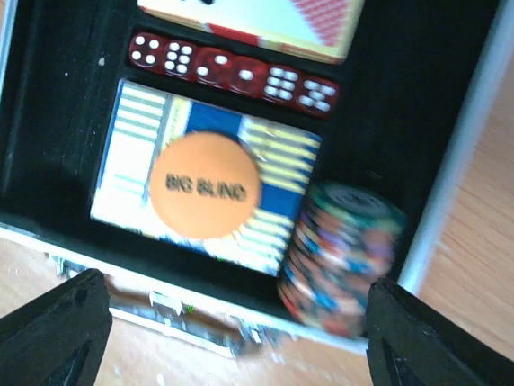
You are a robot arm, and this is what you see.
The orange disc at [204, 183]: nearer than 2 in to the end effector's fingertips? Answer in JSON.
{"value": false}
